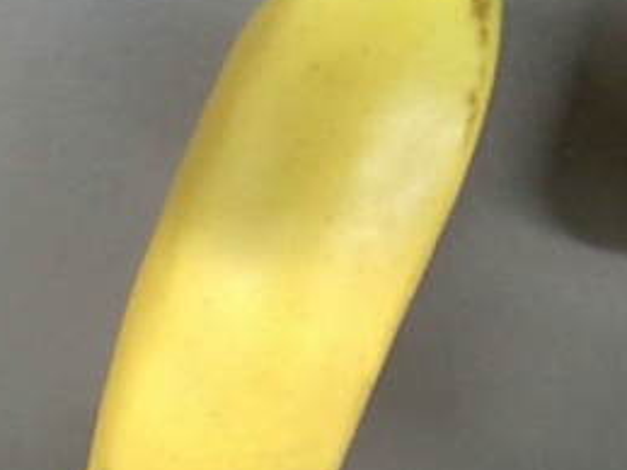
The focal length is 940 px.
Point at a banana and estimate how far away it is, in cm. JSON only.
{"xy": [325, 163], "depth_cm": 11.4}
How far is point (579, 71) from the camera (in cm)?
18.3
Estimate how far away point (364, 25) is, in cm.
11.3
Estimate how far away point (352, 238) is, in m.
0.116
